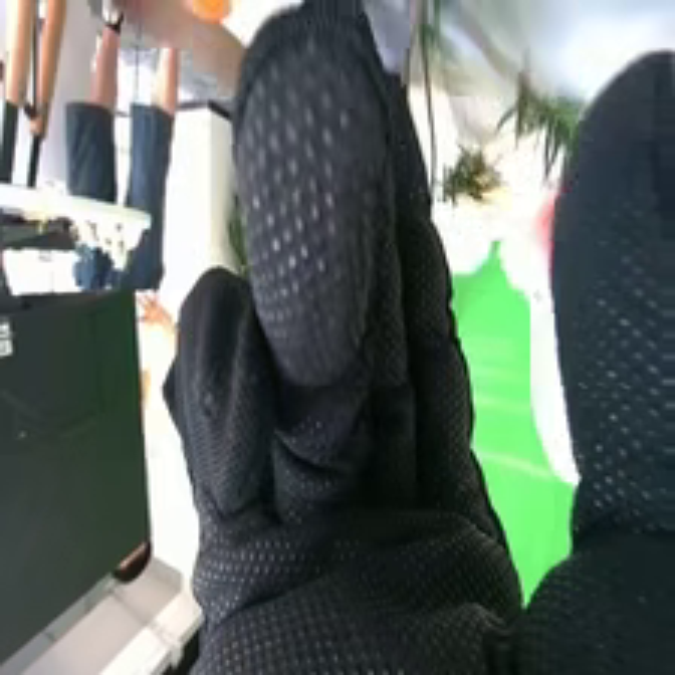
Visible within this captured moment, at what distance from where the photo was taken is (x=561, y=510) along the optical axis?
109.5 cm

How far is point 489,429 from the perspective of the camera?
3.761 feet

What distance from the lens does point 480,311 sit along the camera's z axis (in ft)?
3.694

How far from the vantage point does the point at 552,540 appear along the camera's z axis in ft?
3.636

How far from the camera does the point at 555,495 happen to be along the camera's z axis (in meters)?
1.098

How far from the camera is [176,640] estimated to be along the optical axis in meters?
1.866

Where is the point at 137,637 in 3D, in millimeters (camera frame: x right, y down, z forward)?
(-1092, 911, 1802)

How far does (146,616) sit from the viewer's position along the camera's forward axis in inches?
74.33

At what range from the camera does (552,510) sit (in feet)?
3.622

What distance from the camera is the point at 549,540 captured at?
1.112m
